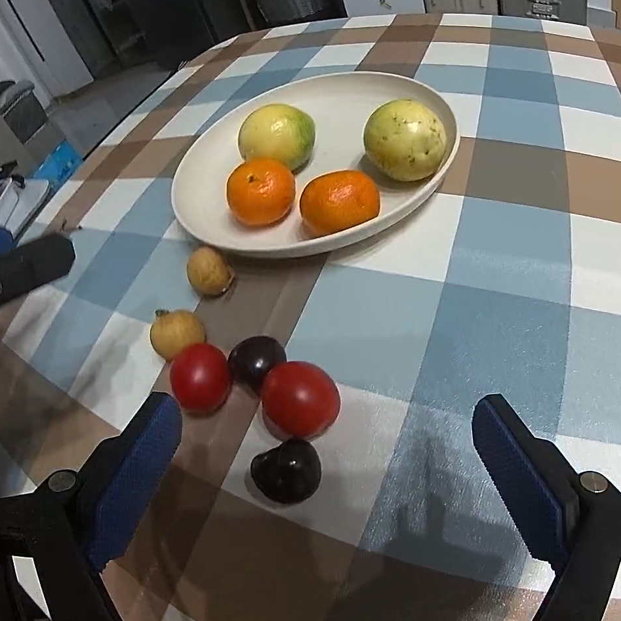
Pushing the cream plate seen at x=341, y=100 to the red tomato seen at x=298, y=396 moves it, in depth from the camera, closer
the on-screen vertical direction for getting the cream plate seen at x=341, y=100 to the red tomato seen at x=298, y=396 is down
